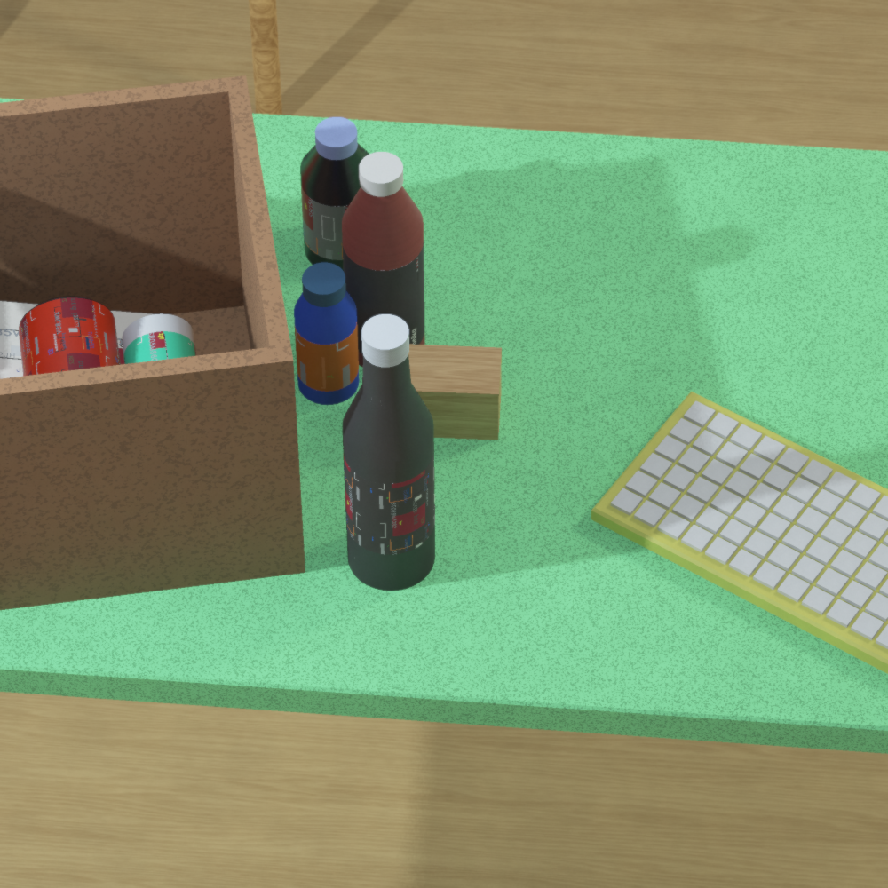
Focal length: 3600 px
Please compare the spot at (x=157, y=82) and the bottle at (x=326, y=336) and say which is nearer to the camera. the bottle at (x=326, y=336)
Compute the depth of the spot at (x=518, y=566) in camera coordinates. ~8.1 feet
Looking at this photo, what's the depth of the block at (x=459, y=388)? ~8.2 feet
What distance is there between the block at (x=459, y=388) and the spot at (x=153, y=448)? ~0.9 feet
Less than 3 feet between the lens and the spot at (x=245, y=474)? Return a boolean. false
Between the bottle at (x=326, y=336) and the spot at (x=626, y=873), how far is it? ~3.0 feet
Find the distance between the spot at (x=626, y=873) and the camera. ~10.6 feet
